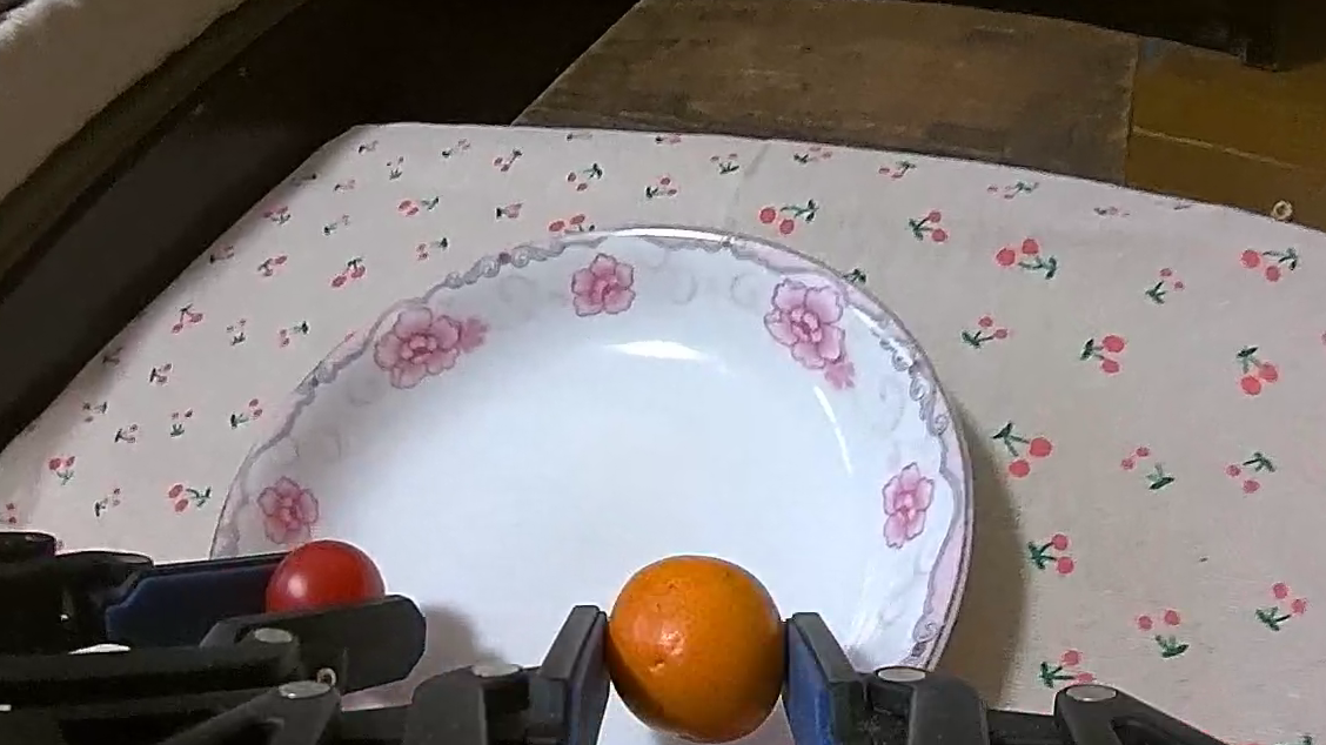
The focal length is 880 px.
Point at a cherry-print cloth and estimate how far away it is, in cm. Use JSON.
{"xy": [1300, 489], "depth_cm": 18.7}
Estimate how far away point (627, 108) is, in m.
0.381
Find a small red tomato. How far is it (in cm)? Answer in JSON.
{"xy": [327, 574], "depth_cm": 17.5}
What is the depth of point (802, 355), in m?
0.228
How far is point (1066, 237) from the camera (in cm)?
25.3
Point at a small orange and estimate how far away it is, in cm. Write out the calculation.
Location: (692, 648)
Edges: (695, 556), (695, 739)
Span in pixels = 739 - 556 = 183 px
Real span ≈ 2.9 cm
Distance = focal length · real span / span in pixels = 880 · 2.9 / 183 = 13.9 cm
